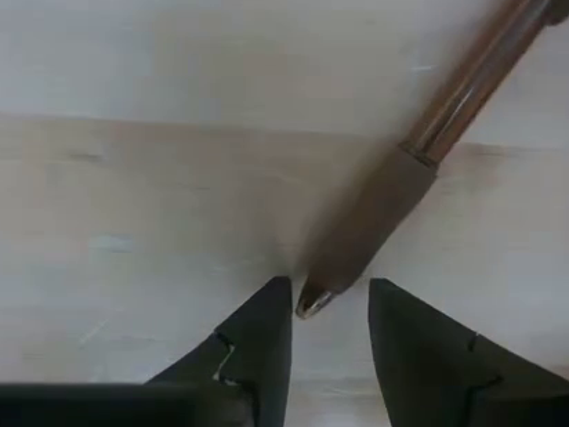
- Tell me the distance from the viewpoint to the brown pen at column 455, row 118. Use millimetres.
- It's roughly 100 millimetres from the lens.
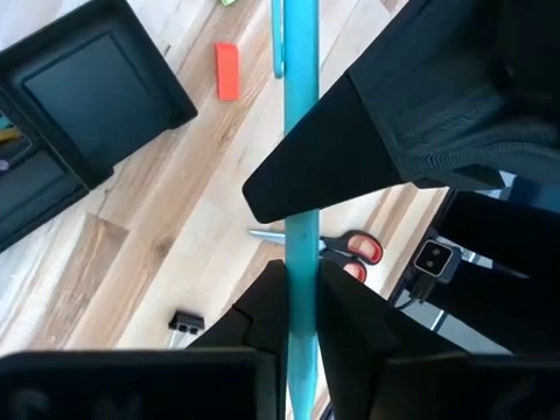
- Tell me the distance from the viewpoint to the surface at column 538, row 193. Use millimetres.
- It's roughly 1259 millimetres from the lens.
